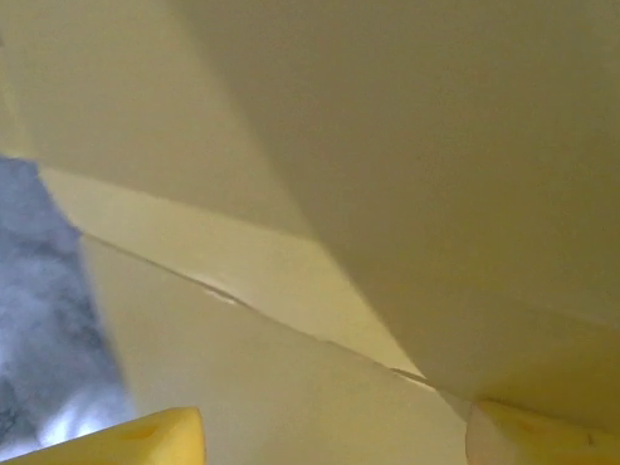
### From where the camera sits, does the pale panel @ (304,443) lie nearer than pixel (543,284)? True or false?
false

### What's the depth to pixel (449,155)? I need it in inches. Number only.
3.0

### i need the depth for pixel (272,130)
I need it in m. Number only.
0.099

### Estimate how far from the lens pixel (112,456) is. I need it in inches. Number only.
2.9

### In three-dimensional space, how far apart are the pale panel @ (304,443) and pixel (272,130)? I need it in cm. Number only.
9.3

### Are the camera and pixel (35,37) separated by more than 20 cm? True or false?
false

